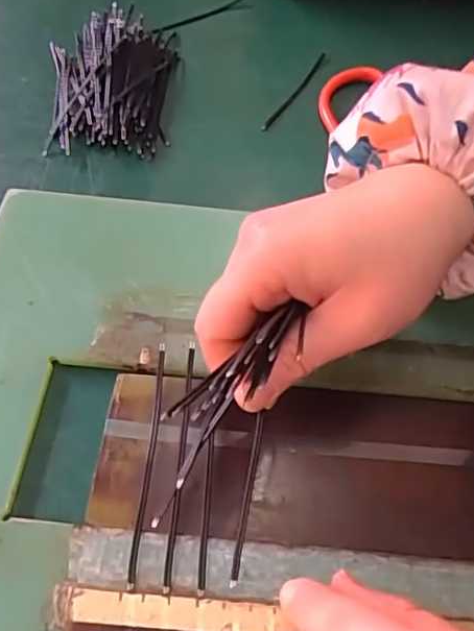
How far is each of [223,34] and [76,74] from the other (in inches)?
4.68

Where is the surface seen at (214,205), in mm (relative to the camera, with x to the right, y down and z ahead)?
(-12, -60, 324)

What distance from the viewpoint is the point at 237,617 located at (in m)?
0.209

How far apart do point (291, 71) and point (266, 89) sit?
33mm

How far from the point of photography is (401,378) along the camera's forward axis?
27.2cm

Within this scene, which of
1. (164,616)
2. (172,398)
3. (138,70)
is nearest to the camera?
(164,616)

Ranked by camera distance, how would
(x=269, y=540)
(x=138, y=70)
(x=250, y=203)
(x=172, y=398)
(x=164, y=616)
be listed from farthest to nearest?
(x=138, y=70) → (x=250, y=203) → (x=172, y=398) → (x=269, y=540) → (x=164, y=616)

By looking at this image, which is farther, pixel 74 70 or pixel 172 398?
pixel 74 70

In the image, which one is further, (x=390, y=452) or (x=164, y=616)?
(x=390, y=452)

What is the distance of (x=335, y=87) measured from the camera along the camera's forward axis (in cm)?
39.0

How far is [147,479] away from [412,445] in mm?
111

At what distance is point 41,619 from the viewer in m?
0.211

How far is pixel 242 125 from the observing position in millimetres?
370

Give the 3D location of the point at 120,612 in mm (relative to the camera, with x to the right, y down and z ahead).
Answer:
(-40, 102, 208)

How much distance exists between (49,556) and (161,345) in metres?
0.094

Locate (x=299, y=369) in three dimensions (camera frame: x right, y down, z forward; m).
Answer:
(0.023, 0.020, 0.224)

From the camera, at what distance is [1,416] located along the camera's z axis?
0.251 metres

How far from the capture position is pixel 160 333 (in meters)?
0.276

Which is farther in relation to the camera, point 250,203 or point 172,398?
point 250,203

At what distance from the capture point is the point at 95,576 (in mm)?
219

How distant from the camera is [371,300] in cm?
21.5

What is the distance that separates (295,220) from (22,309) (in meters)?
0.142

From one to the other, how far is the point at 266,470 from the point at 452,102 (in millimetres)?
160
